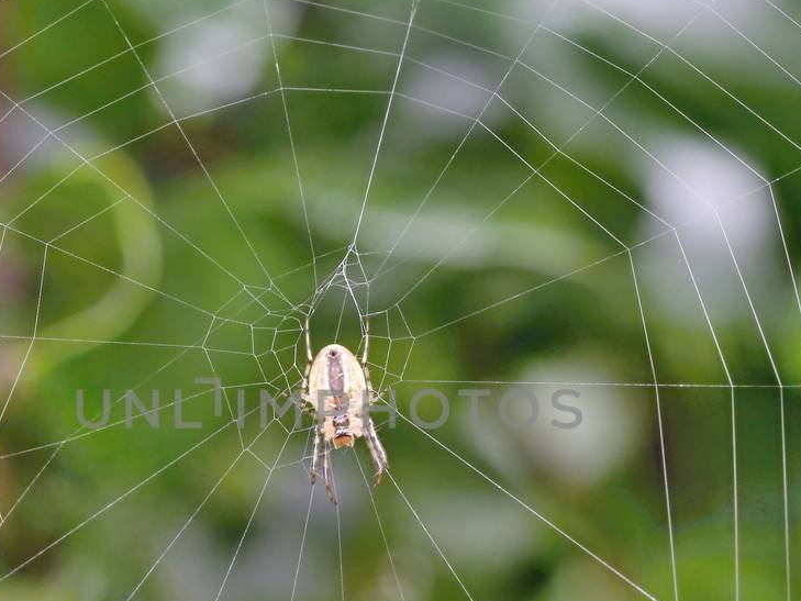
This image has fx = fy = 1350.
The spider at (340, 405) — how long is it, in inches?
0.6 in.
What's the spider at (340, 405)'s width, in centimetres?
0.6 cm.
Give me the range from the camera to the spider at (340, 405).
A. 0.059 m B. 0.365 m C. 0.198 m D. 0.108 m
D
